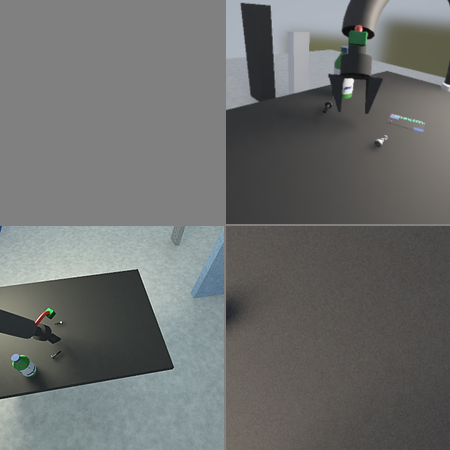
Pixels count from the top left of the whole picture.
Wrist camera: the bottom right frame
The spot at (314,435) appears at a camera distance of 17 cm.
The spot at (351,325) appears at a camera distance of 19 cm.
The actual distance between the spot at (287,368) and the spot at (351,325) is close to 4 cm.
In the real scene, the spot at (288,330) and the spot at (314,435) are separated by 5 cm, point to point.
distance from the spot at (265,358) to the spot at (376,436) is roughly 6 cm
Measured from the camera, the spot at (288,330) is 18 cm away.
